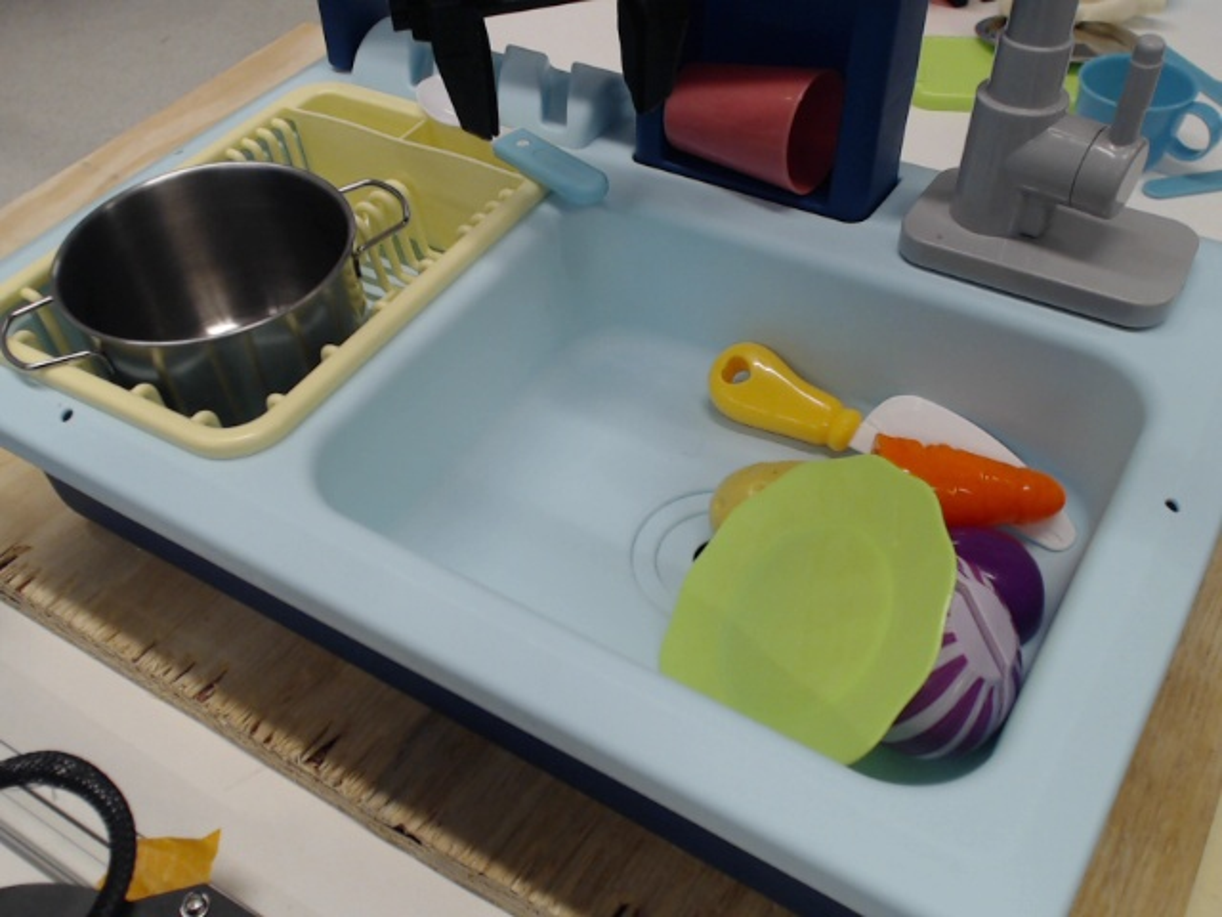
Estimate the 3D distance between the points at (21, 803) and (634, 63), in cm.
28.1
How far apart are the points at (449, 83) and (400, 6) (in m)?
0.028
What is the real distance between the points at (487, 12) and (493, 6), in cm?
0.3
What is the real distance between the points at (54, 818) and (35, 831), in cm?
0.5
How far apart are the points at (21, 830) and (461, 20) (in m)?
0.254
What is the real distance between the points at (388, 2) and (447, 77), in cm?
2.8
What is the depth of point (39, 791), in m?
0.279
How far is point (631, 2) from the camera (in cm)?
37.3
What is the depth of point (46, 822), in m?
0.273
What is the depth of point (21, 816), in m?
0.274
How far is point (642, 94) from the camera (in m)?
0.395
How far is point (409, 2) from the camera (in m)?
0.358
